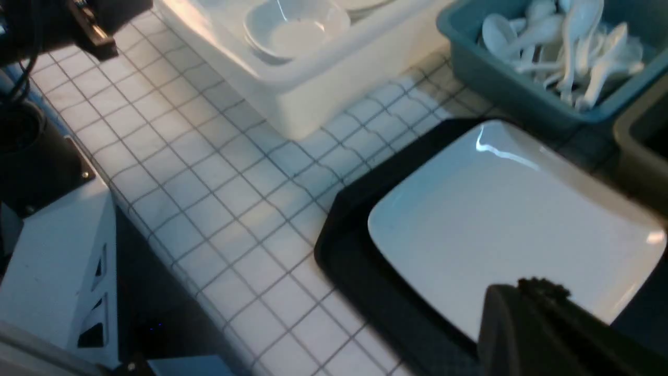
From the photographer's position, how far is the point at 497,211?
20.96 inches

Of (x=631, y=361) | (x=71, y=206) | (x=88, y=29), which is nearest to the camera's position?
(x=631, y=361)

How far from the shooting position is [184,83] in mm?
635

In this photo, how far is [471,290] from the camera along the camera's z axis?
484 mm

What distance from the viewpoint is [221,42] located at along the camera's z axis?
1.563ft

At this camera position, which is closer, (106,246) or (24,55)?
(24,55)

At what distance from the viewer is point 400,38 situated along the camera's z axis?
563mm

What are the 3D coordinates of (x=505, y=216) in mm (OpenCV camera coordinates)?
(180, 23, 528)

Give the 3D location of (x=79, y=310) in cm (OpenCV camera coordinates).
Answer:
(-29.7, 12.8, 53.4)

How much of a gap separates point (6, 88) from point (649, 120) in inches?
26.17

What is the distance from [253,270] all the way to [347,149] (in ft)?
0.610

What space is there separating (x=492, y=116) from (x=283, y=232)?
0.990 ft

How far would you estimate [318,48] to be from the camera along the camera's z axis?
468 mm

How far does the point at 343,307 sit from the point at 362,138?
8.49 inches

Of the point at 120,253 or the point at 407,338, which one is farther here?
the point at 120,253

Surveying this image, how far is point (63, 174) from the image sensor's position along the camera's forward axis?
54.5 centimetres

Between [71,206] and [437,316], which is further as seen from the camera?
[71,206]

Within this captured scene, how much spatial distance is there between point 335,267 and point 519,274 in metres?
0.191

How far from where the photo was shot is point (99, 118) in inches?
23.90

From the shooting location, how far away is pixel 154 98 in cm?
62.2

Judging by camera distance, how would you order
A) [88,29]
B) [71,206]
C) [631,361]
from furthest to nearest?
[71,206] > [88,29] > [631,361]

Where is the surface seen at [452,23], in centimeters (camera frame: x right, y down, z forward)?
(13.3, -21.0, 57.7)
